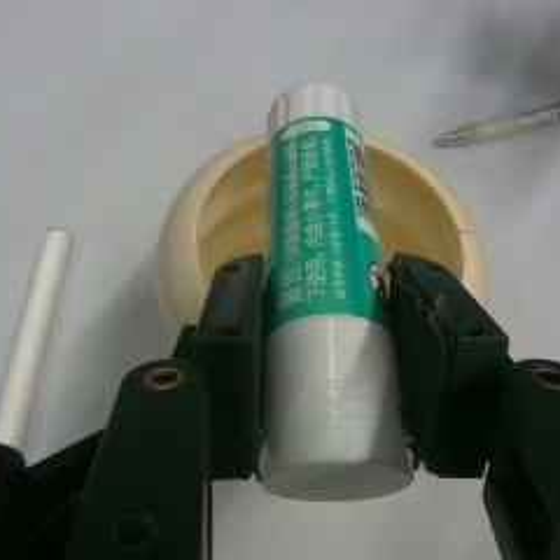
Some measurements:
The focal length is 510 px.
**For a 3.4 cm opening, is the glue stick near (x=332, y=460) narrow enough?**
yes

